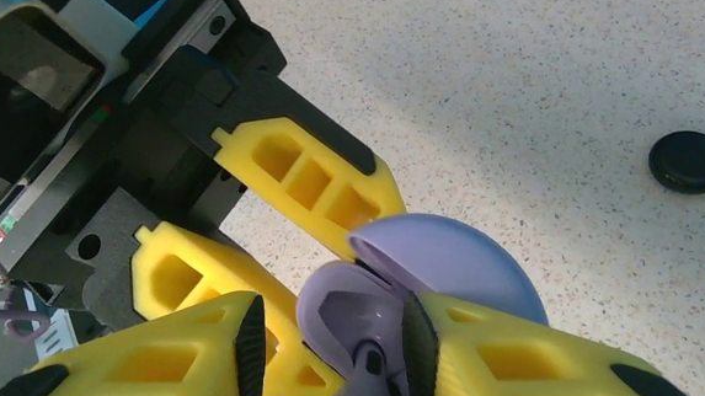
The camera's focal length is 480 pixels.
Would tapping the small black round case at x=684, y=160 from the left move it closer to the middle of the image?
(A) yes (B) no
B

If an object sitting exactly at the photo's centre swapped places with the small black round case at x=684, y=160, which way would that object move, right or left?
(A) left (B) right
B

